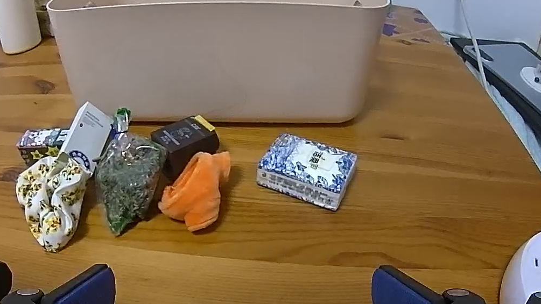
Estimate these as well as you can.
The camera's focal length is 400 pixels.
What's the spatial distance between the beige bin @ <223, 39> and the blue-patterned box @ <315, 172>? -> Roughly 12.5 cm.
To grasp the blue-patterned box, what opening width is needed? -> Roughly 6.5 cm.
